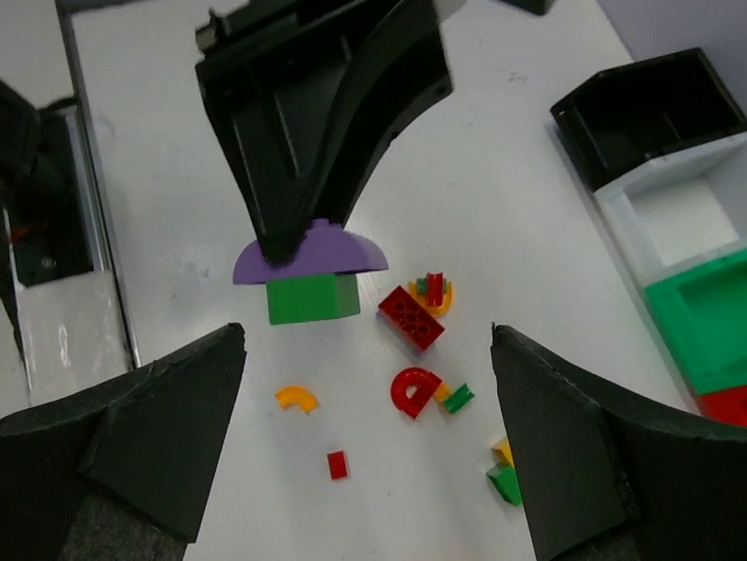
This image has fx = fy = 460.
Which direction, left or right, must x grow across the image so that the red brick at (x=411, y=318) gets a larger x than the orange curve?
Right.
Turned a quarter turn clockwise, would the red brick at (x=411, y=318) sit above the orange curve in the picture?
No.
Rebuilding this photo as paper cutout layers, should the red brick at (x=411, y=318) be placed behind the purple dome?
Yes.
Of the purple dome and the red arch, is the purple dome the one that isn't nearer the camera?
No.
